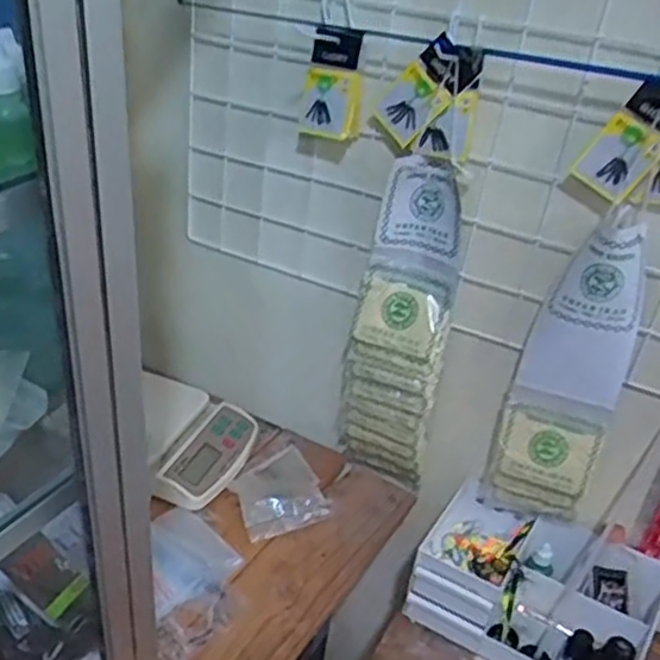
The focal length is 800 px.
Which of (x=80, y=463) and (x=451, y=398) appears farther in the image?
(x=451, y=398)

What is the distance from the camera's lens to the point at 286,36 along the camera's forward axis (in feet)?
2.554

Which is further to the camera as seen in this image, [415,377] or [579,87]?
[415,377]

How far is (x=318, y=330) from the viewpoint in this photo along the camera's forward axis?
0.941 m

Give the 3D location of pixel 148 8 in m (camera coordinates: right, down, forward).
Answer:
(-0.189, -0.331, 0.823)

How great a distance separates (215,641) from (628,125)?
1.842ft

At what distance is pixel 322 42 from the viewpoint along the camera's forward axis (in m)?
0.756

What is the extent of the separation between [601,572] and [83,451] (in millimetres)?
596

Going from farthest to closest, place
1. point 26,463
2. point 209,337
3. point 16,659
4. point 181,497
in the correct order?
point 209,337
point 181,497
point 26,463
point 16,659

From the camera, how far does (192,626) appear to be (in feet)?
2.353

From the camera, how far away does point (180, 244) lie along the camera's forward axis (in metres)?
0.946

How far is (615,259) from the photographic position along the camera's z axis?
707mm

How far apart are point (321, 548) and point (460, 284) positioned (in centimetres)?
30.3

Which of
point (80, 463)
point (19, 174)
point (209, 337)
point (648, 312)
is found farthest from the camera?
point (209, 337)

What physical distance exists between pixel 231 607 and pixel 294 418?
0.334 meters

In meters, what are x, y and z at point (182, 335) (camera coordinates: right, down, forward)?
(-0.191, 0.008, 1.013)

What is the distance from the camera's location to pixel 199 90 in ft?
2.777

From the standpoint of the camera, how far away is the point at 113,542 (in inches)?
20.87

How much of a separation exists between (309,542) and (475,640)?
0.645 ft

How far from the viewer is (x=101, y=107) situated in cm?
39.9

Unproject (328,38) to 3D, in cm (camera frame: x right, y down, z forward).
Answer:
(-0.3, -26.7, 75.0)

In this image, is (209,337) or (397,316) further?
(209,337)

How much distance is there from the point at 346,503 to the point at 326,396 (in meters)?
0.157
